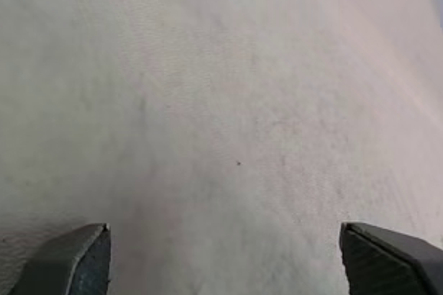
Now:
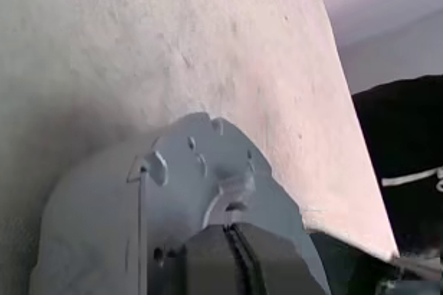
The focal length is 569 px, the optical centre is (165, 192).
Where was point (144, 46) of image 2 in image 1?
hidden
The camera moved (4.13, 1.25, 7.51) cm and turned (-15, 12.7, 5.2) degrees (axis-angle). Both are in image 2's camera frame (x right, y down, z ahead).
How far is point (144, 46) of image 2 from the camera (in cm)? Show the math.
Match in image 1: hidden, so can't triangulate
Depth ≈ 18.8 cm
